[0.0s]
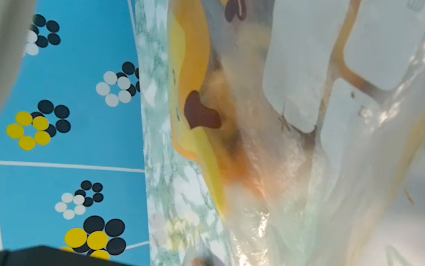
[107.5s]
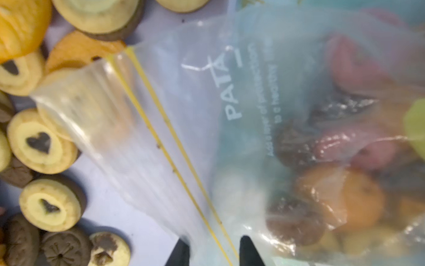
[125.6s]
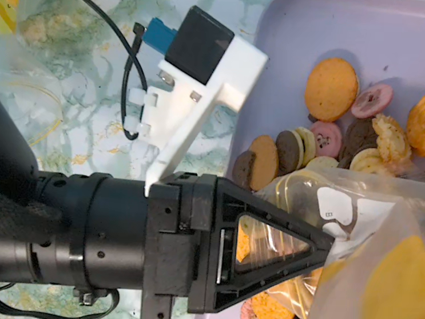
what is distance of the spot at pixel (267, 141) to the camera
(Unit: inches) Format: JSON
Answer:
{"result_in": 12.1}
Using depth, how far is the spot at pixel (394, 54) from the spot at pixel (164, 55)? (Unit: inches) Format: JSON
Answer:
{"result_in": 6.4}
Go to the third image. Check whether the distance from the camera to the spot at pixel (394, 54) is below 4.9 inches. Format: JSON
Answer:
{"result": false}
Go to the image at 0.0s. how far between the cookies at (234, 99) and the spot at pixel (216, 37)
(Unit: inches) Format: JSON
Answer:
{"result_in": 1.1}
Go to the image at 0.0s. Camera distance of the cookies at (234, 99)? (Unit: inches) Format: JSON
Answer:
{"result_in": 6.5}
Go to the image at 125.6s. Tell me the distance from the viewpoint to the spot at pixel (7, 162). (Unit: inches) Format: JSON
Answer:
{"result_in": 7.0}
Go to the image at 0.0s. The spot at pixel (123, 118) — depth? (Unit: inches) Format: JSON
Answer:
{"result_in": 22.1}
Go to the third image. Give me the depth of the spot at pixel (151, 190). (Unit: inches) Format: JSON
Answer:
{"result_in": 7.2}
